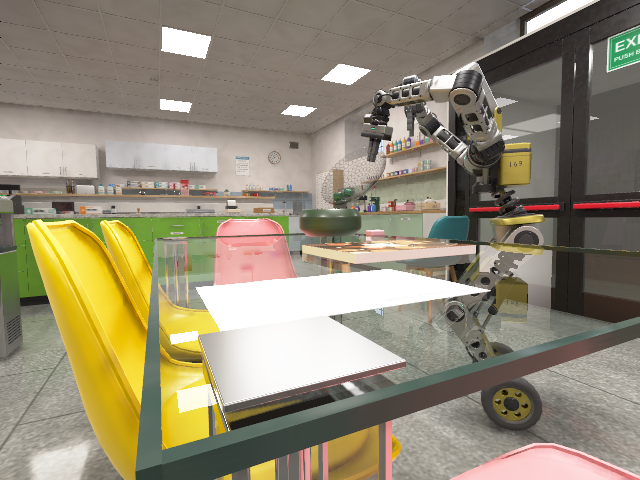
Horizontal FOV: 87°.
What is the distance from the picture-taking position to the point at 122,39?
387.4 centimetres

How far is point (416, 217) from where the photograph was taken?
13.463 ft

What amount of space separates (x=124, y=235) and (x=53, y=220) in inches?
116.64

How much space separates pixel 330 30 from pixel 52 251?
412.9 cm

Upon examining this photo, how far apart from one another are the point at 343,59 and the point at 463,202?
242.3 centimetres

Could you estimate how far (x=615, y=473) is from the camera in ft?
1.63

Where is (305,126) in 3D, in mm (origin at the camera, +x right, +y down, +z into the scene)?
(-327, -2563, 7662)

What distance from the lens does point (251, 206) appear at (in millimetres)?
4840

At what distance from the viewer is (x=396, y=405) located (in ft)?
0.48

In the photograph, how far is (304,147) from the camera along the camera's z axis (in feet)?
27.21

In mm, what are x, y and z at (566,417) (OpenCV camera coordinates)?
(1006, 724, 1385)

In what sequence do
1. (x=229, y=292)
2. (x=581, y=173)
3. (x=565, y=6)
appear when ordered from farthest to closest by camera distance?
(x=565, y=6) > (x=581, y=173) > (x=229, y=292)

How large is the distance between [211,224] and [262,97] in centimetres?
288.9

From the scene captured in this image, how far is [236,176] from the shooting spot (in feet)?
25.00

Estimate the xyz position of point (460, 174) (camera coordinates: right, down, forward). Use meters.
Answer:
(1.568, -0.731, 3.786)

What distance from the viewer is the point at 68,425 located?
54.31 inches

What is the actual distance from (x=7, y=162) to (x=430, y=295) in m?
7.66

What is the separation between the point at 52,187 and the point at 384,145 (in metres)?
6.03

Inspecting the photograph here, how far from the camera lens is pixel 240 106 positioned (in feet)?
20.47

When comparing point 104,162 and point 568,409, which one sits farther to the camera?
point 104,162

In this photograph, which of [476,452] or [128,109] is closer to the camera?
[476,452]

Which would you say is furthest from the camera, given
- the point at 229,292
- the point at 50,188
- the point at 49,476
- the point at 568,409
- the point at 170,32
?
the point at 50,188

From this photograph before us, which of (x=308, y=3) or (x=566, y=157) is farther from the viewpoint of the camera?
(x=308, y=3)
